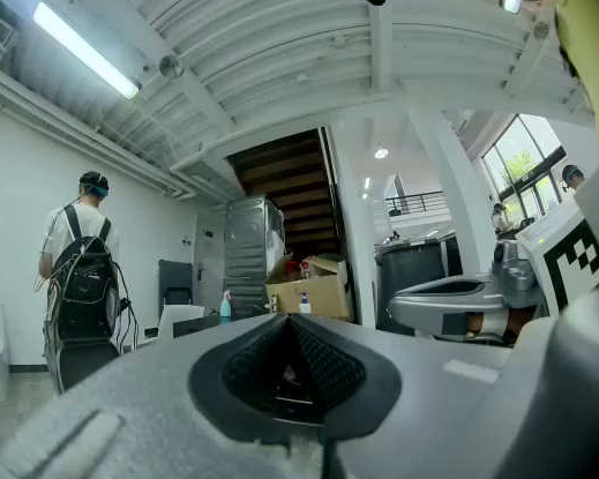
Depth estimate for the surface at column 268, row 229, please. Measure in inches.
66.5 in
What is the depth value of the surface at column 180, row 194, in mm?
2509 mm
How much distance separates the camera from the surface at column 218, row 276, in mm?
3474 mm
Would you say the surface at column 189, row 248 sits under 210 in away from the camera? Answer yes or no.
yes
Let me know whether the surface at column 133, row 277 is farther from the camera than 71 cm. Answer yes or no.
yes
